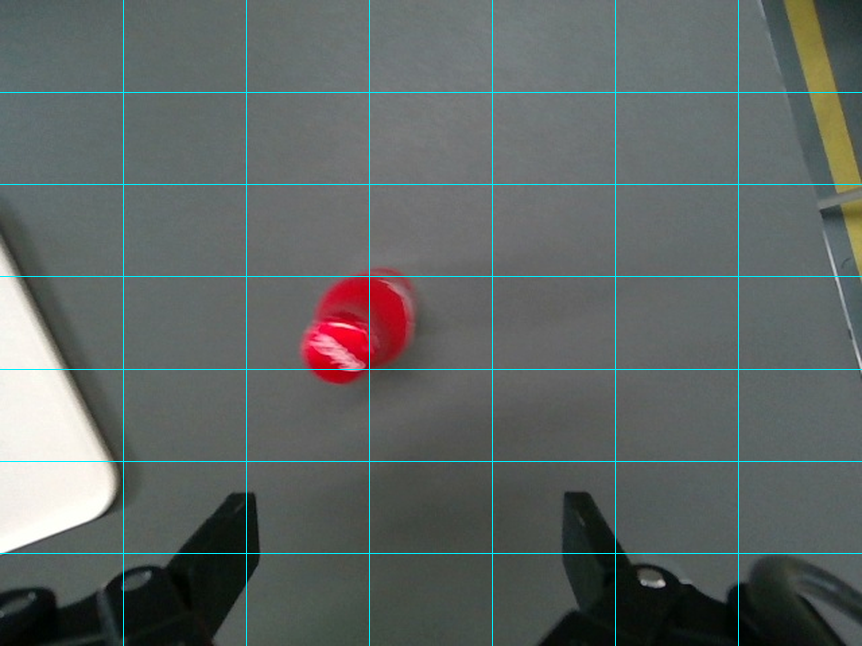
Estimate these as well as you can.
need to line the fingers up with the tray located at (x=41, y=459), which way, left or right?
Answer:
left
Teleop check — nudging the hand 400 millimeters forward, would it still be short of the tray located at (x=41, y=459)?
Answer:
nope
